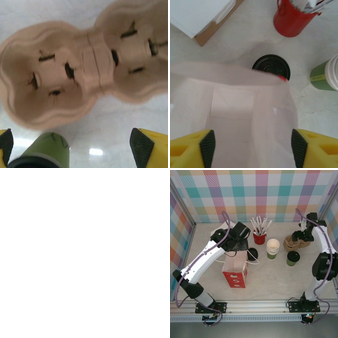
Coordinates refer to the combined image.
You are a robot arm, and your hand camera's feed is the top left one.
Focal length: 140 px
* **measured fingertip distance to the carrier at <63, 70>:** 10.1cm
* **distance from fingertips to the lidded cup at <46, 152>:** 10.2cm
